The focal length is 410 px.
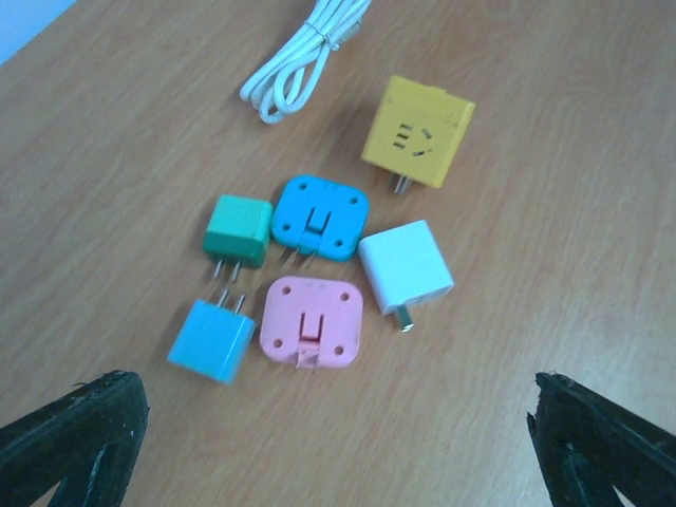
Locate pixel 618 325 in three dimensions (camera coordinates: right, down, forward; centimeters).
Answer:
(19.8, 5.3, 28.6)

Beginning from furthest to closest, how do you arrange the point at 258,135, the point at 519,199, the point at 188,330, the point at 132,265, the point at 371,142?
the point at 258,135, the point at 519,199, the point at 132,265, the point at 371,142, the point at 188,330

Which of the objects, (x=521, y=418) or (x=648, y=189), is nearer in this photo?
(x=521, y=418)

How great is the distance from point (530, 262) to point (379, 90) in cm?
19.4

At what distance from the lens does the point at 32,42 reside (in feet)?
1.283

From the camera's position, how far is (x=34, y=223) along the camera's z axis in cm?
31.8

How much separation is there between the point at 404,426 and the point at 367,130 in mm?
231

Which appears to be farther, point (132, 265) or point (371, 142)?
point (132, 265)

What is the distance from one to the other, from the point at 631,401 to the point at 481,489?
0.116m

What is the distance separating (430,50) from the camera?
0.385 m

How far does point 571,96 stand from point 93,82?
43.0cm

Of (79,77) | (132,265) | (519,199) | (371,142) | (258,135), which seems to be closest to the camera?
(371,142)

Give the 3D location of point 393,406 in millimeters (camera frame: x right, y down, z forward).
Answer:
(38, 101, 267)

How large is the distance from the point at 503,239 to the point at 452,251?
1.62 inches

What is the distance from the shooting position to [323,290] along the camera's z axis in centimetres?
28.0

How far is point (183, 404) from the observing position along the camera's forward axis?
26.8cm

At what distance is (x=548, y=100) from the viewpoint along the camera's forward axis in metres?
0.362

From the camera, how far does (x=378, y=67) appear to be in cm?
37.7

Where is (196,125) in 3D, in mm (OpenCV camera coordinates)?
(-118, -107, 353)

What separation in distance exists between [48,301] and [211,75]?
0.231 metres

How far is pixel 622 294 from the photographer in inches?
11.61

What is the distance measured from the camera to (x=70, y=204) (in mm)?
324

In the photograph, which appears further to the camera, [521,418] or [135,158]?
[135,158]
